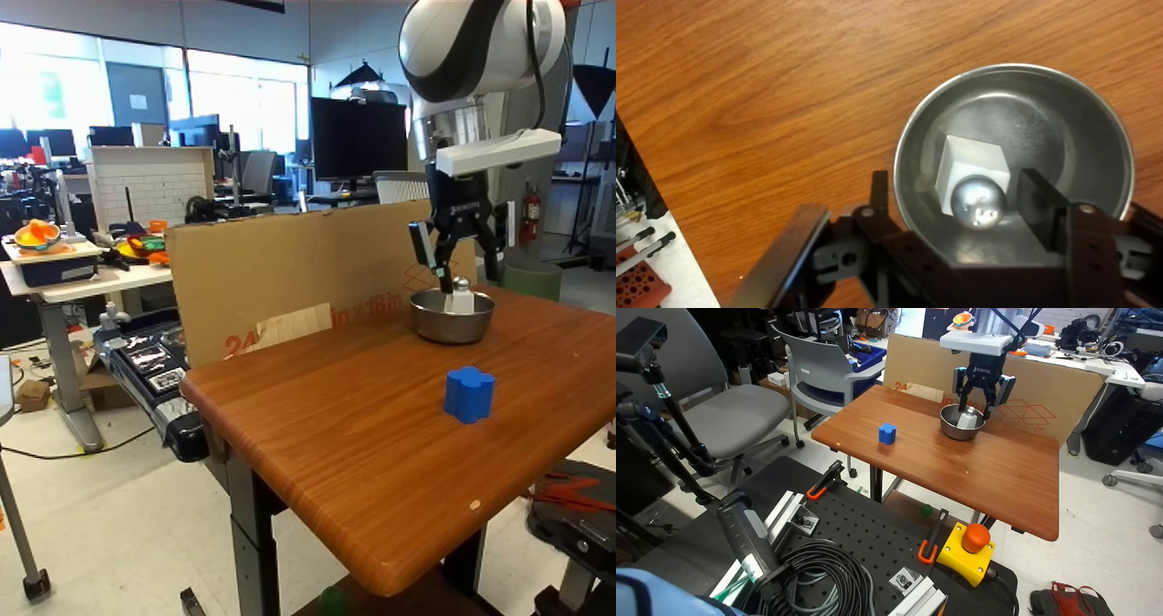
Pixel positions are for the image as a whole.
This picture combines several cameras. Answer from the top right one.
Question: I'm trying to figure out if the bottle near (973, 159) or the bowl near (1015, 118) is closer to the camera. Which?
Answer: The bottle is the nearer one.

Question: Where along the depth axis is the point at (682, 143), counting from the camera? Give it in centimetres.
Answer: Somewhere near 26.7 centimetres.

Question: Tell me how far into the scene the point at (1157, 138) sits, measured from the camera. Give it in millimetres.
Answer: That's 203 millimetres.

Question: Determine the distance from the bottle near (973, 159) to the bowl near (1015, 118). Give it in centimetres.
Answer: About 5.8 centimetres apart.

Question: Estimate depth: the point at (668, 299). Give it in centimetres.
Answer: Its depth is about 128.4 centimetres.

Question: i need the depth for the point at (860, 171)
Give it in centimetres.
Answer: The depth is 24.5 centimetres.

